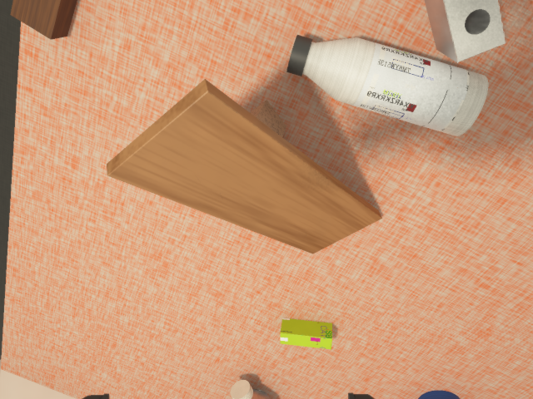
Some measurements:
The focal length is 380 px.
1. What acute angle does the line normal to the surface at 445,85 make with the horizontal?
58°.
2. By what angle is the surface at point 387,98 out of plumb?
72°.
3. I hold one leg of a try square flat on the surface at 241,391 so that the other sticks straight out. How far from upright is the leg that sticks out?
89°.
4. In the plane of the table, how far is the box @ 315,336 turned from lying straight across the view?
1°.
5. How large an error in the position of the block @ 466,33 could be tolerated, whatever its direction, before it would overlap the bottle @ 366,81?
0.6 cm.
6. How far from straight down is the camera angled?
31°.
